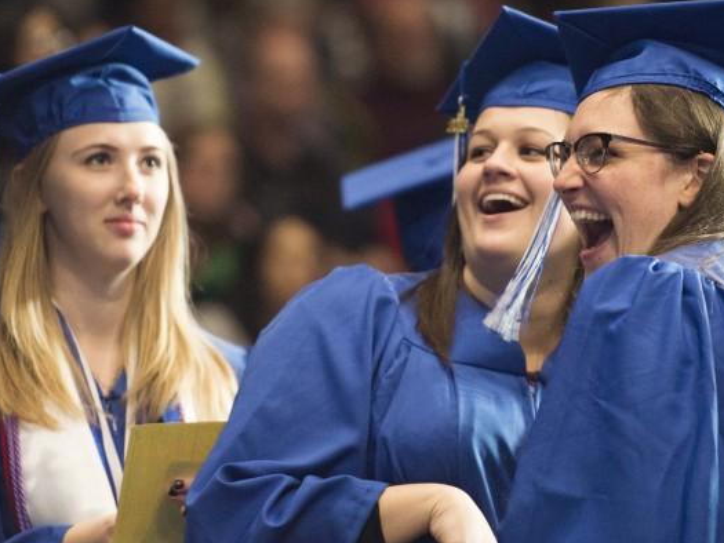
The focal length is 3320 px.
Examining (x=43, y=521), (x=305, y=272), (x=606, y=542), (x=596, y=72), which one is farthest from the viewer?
(x=305, y=272)

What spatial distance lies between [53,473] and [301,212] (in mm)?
4837

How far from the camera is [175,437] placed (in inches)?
209

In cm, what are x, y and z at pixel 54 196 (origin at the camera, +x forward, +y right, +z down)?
(617, -57, -14)

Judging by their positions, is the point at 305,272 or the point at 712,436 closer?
the point at 712,436

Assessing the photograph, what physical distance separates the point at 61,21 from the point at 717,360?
6.29 meters

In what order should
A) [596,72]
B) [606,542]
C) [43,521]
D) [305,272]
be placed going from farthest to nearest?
[305,272] → [43,521] → [596,72] → [606,542]

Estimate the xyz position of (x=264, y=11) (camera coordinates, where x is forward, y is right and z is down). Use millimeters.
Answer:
(11751, -347, -921)

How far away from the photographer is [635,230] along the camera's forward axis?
4.56 m

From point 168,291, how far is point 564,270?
40.1 inches

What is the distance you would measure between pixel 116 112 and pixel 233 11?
574 centimetres

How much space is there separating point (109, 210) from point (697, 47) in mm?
1697

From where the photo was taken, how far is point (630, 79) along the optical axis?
4.65 meters

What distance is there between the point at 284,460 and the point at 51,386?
102cm

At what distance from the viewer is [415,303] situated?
18.1 feet

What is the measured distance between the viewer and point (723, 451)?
13.5 ft

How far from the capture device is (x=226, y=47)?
11640mm

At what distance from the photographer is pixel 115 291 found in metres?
6.28

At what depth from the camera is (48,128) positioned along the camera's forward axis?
244 inches

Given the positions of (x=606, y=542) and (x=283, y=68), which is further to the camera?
(x=283, y=68)

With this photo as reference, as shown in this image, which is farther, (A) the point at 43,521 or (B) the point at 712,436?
(A) the point at 43,521

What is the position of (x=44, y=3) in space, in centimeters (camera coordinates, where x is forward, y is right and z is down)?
(1016, -97, -82)

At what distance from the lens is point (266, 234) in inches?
405
